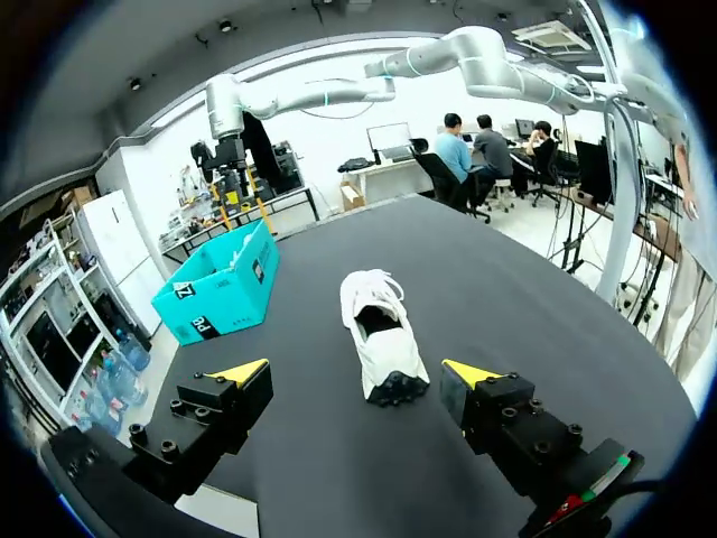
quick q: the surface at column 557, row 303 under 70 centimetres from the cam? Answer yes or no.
Yes.
